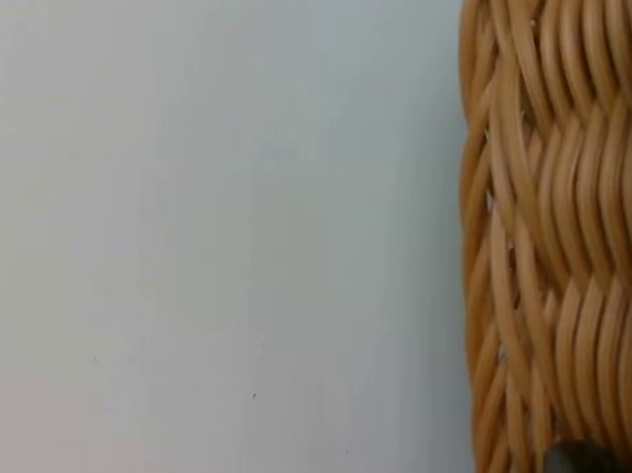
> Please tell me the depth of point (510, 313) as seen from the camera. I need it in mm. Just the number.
134
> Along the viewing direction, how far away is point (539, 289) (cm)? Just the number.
13.0
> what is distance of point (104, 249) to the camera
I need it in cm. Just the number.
22.9
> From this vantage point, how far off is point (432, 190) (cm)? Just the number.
30.2
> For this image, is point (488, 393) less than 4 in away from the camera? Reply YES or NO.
NO
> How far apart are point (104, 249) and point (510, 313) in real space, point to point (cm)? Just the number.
13.1
